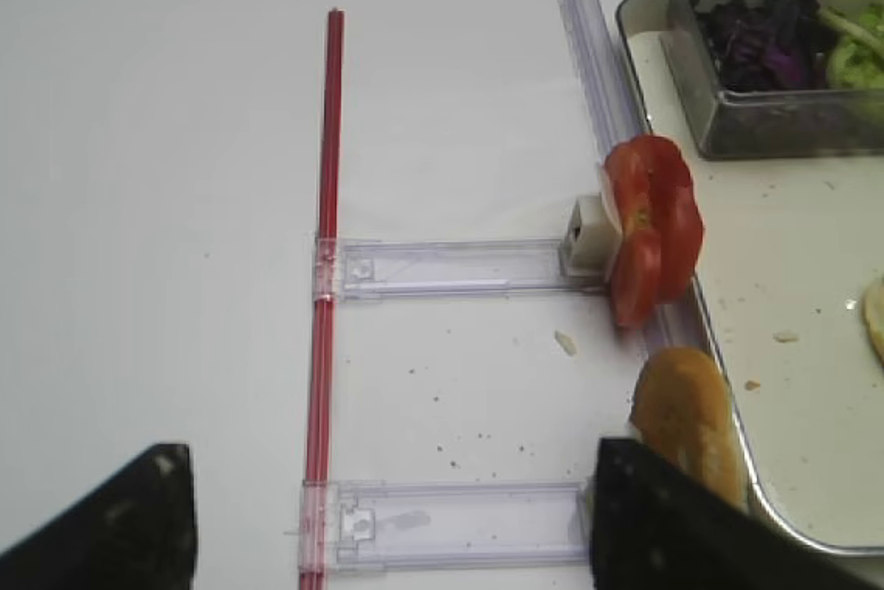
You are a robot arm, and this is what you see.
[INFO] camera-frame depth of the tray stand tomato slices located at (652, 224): 35.3 centimetres
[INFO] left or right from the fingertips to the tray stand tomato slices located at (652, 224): Right
